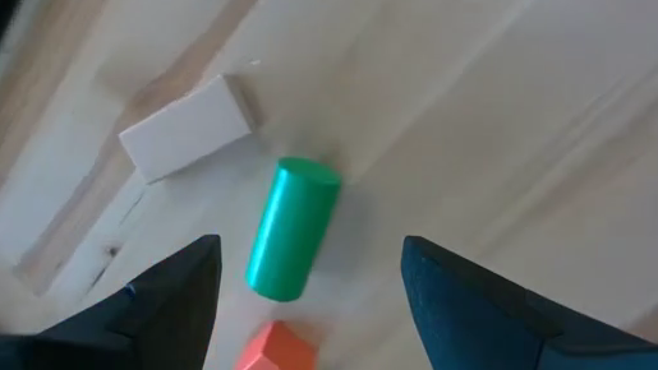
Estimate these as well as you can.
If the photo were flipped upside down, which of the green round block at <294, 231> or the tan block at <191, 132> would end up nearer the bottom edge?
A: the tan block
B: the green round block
A
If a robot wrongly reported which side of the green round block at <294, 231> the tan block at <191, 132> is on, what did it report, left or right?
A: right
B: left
A
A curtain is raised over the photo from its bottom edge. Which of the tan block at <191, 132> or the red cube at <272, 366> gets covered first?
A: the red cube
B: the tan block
A
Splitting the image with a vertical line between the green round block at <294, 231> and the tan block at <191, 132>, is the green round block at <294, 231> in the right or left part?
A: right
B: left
A
